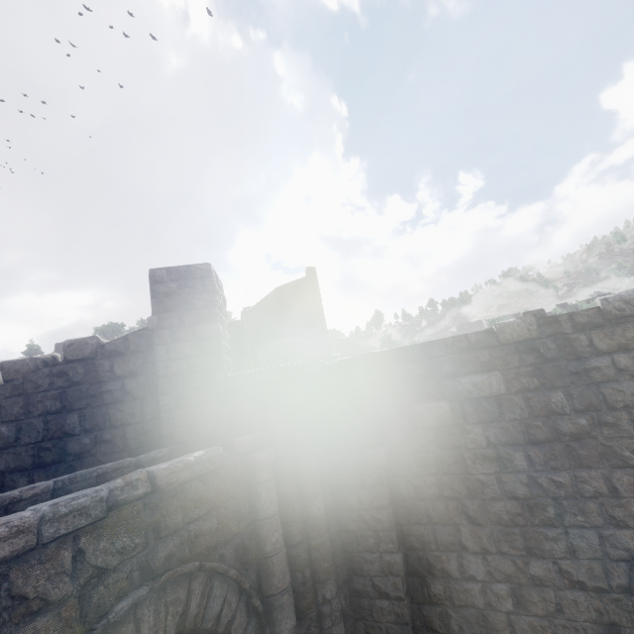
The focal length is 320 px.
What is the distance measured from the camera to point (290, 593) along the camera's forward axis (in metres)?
4.80

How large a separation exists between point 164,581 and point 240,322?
349 inches

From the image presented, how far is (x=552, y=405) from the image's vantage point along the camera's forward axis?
5.15 meters

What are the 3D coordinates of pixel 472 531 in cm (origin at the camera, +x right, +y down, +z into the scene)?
(264, 366, 540)

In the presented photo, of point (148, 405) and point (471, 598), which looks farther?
point (148, 405)

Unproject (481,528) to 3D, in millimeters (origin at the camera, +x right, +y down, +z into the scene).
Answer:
(2778, 3563, 5340)

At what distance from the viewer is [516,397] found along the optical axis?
5.39 m

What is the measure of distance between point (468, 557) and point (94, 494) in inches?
227

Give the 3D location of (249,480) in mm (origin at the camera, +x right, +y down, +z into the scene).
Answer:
(-1073, 2592, 5012)

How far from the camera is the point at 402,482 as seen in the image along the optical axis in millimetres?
6012

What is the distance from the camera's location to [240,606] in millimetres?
4199

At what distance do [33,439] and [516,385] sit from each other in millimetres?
9010

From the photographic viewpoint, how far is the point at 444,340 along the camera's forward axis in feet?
19.8

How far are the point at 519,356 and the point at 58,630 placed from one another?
653 centimetres

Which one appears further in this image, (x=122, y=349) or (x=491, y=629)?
(x=122, y=349)

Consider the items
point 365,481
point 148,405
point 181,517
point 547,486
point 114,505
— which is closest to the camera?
point 114,505

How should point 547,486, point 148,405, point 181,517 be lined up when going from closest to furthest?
point 181,517, point 547,486, point 148,405

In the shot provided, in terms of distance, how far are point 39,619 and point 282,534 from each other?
360 cm

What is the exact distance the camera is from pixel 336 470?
6.31 meters

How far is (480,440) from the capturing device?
554cm

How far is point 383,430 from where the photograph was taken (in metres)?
6.31

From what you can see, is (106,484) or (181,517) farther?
(181,517)

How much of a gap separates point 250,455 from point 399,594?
363 cm
